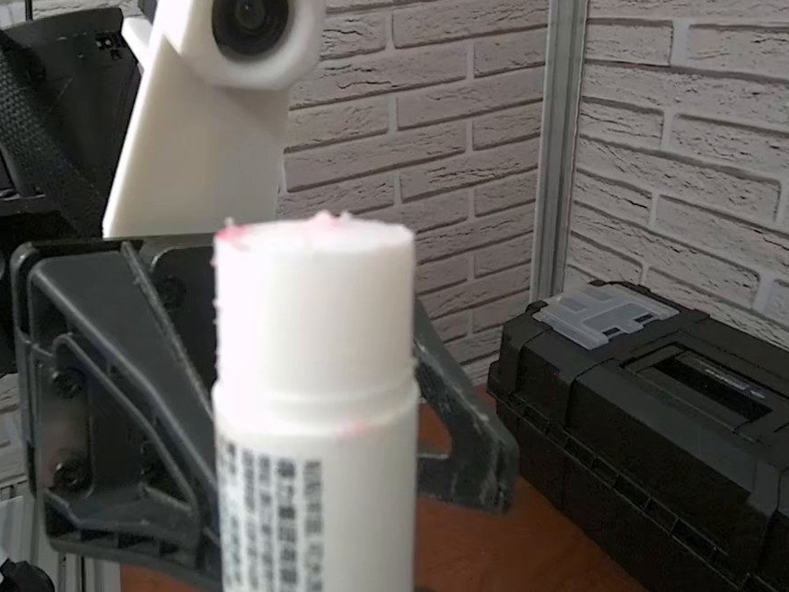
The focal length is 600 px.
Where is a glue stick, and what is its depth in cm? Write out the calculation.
Position in the image: (317, 368)
Edge pixels: (221, 523), (413, 523)
Apparent size = 413 - 221 = 192 px
Actual size ~ 2.1 cm
Distance from the camera = focal length * actual size / apparent size = 600 * 2.1 / 192 = 6.6 cm
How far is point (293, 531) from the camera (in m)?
0.062
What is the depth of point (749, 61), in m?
0.636
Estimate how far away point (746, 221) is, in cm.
67.6
